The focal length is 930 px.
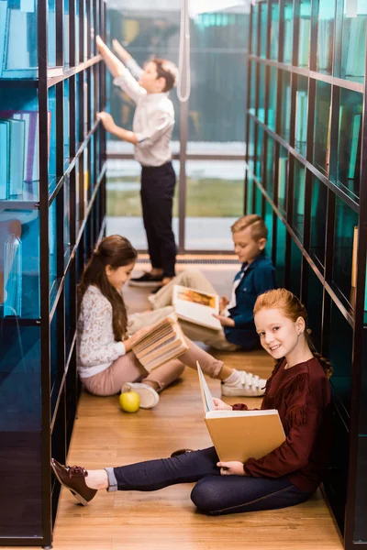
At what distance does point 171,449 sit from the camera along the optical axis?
11.7ft

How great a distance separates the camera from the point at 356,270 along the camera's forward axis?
2.67m

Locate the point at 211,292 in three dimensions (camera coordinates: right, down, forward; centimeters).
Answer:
(15, 10, 504)

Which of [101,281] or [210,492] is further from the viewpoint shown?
[101,281]

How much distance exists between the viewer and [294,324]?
302cm

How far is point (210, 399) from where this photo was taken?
2.99 meters

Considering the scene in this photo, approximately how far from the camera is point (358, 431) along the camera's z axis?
2736 millimetres

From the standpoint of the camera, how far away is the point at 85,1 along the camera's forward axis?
4441 millimetres

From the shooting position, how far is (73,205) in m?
3.59

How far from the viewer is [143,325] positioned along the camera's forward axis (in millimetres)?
4676

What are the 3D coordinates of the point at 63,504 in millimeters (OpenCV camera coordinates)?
(-400, 768, 3096)

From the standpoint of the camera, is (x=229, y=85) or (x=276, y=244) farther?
(x=229, y=85)

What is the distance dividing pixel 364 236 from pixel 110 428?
5.25ft

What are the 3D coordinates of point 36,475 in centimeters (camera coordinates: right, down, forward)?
(-44, 60, 277)

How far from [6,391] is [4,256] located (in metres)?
0.41

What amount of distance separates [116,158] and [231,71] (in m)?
1.09

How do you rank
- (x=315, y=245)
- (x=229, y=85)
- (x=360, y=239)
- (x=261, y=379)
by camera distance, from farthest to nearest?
(x=229, y=85)
(x=261, y=379)
(x=315, y=245)
(x=360, y=239)

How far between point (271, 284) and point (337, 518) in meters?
1.81

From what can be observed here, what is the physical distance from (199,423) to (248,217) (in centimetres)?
121

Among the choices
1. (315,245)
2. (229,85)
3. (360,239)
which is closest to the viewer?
(360,239)

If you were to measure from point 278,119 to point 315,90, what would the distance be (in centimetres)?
113

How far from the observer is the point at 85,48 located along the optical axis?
4.48 m
